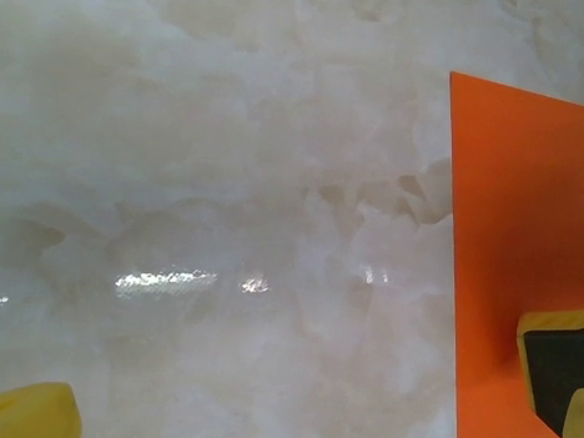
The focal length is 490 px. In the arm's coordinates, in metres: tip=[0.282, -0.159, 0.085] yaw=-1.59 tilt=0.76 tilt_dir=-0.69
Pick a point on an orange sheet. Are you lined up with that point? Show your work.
Orange sheet: pixel (564, 184)
Going straight down, the gripper lands at: (207, 361)
Offset right in the picture: about 0.176 m
Offset up in the picture: about 0.075 m
Picture right, in the arm's axes = (cos(yaw), sin(yaw)) = (cos(-1.59), sin(-1.59)) = (-0.019, -1.000)
Picture up, in the arm's axes = (-sin(yaw), cos(yaw)) = (1.000, -0.019)
Move = offset right * picture right + offset up * picture up = 0.176 * (-0.019, -1.000) + 0.075 * (1.000, -0.019) = (0.072, -0.177) m
Goal = tip + move = (0.282, -0.159) + (0.072, -0.177) = (0.354, -0.336) m
Distance to move = sqrt(0.072^2 + (-0.177)^2) = 0.191 m
Lined up (within 0.02 m)? 0.191 >= 0.02, so no
